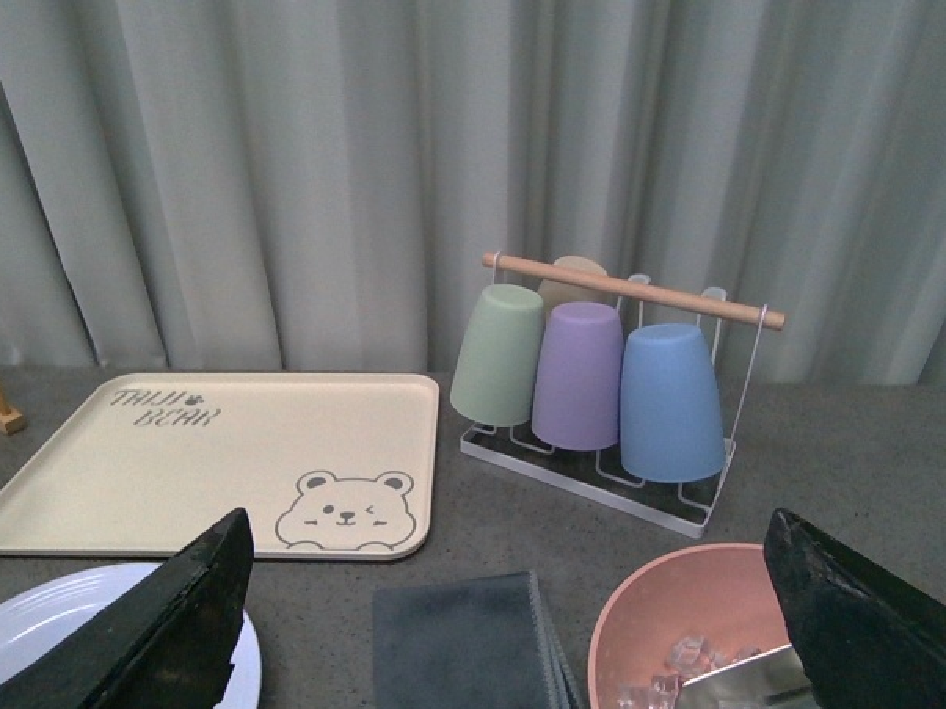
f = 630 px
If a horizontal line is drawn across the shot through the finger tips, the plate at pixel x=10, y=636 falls below it.
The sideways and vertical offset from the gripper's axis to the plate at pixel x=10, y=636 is 29.3 cm to the left and 27.6 cm down.
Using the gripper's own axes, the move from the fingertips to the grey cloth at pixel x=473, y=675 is 0.9 cm to the right, 28.7 cm down and 17.3 cm forward.
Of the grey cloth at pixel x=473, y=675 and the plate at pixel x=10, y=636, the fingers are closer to the grey cloth.
